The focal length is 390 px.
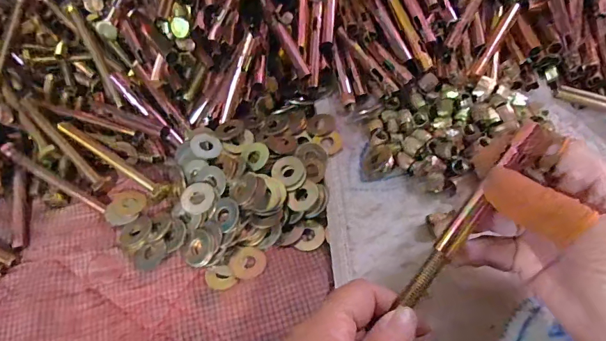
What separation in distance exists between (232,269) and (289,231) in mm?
48

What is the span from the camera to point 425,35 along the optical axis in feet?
1.074

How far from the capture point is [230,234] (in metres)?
0.269

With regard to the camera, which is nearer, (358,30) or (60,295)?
(60,295)

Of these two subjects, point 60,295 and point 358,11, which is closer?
point 60,295

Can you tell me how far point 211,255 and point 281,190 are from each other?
2.62 inches

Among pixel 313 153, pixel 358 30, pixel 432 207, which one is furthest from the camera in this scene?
pixel 358 30

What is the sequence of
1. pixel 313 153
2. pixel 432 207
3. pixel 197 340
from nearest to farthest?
pixel 197 340 → pixel 432 207 → pixel 313 153

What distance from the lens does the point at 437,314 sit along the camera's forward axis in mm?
234

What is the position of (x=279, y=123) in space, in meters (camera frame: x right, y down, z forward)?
(-0.019, -0.039, 0.321)

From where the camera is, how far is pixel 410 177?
11.28 inches

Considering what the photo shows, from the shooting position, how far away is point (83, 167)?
1.007 feet

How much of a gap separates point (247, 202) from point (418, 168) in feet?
0.412

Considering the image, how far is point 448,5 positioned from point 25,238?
394 mm

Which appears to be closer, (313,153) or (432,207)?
(432,207)

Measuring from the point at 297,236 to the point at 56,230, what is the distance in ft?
0.588

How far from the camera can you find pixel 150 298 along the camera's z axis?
255 mm

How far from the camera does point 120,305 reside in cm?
25.4

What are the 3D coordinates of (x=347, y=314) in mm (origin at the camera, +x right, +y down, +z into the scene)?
(21, 67, 181)

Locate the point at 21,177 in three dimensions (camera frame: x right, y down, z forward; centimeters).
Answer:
(-22.4, 0.6, 30.8)

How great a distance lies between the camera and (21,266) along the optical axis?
0.271 meters

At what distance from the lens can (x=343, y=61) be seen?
34.4cm
